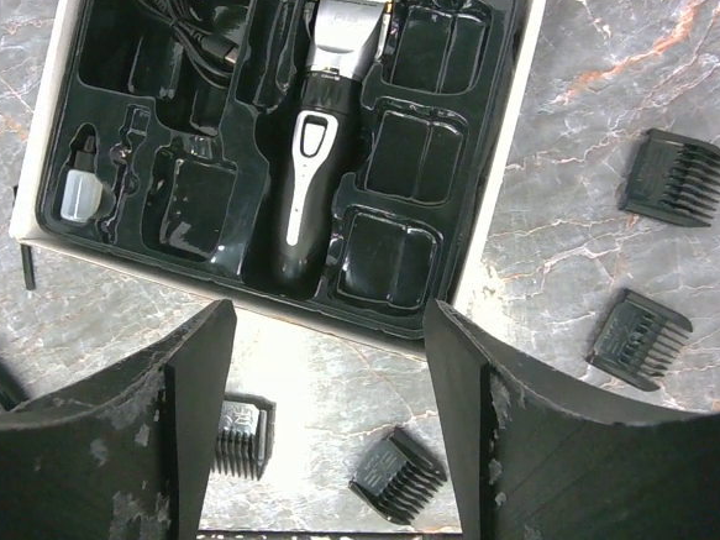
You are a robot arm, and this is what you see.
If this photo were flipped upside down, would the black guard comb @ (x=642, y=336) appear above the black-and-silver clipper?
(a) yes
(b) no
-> a
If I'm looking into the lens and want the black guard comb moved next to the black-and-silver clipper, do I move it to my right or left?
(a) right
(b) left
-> a
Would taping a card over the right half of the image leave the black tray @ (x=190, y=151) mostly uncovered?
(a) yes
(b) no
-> a
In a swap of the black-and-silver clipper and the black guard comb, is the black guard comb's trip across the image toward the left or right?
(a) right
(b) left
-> b
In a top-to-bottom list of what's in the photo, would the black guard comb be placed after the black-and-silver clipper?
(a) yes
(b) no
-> a
